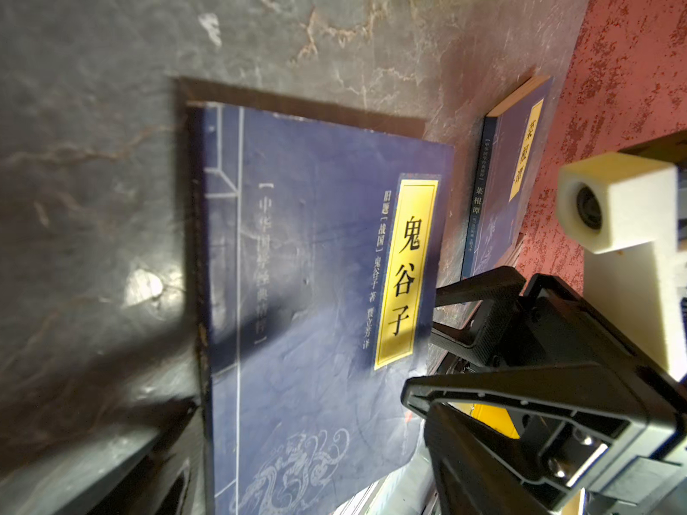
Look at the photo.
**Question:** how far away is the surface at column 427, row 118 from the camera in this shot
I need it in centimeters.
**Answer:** 15.8 cm

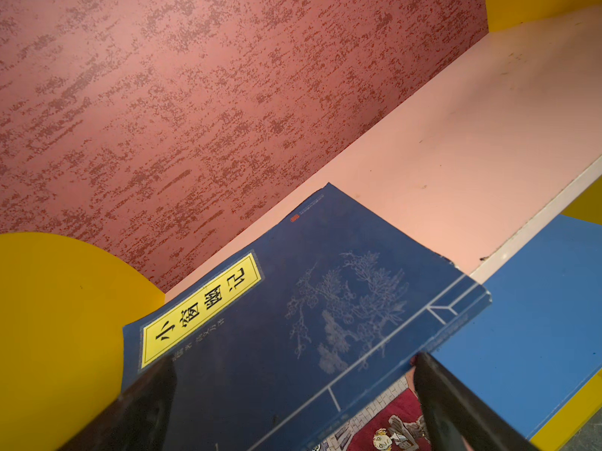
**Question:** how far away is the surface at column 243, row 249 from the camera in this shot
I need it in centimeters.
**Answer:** 19.4 cm

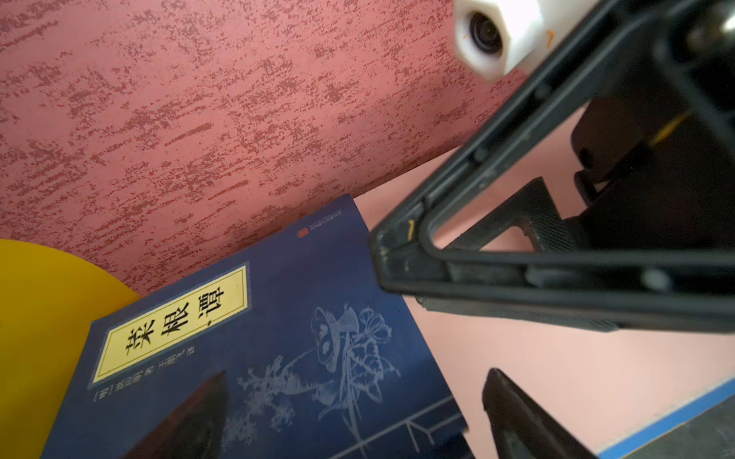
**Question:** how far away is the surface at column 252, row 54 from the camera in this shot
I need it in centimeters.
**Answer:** 33.1 cm

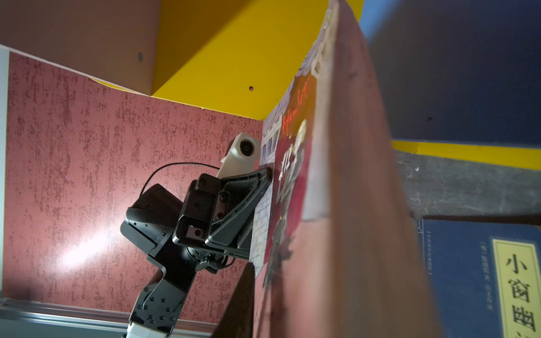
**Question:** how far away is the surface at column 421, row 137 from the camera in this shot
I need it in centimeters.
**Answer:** 12.8 cm

